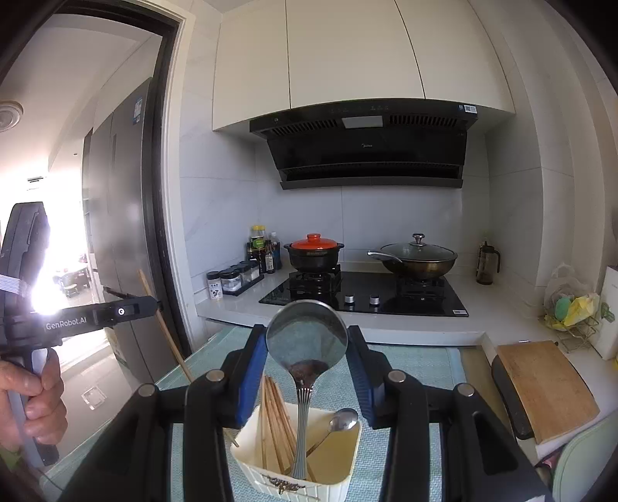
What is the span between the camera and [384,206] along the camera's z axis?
3.525 feet

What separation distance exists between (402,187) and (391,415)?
1.132m

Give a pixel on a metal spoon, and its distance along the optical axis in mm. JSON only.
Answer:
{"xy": [307, 334], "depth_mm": 116}

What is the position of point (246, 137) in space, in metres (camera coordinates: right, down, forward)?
(-0.301, -0.661, 1.057)

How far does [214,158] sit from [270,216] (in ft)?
1.532

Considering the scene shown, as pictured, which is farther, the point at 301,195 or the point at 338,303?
the point at 301,195

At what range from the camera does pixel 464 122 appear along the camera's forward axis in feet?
1.967

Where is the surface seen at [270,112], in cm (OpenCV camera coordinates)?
(-13.1, -59.2, 76.1)

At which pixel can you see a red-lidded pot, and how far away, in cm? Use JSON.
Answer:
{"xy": [314, 251], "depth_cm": 89.7}

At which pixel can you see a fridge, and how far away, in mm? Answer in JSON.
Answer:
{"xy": [120, 216], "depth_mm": 864}

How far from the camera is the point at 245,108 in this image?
787mm

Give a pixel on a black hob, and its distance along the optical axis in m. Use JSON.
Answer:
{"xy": [367, 295], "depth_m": 0.842}

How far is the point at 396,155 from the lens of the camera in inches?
33.98

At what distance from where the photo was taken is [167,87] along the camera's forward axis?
58.2cm

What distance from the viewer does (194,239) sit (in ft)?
2.795

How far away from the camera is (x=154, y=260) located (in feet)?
2.595

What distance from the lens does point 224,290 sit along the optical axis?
94.3cm

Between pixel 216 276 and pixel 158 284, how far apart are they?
0.833 ft

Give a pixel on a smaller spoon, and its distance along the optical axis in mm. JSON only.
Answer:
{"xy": [342, 421], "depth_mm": 281}

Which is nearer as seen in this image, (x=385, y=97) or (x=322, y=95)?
(x=385, y=97)

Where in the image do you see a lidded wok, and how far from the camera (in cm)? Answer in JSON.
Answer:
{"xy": [417, 259], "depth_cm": 72.3}

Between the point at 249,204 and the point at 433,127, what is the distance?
0.966m

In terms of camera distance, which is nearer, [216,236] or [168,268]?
[168,268]
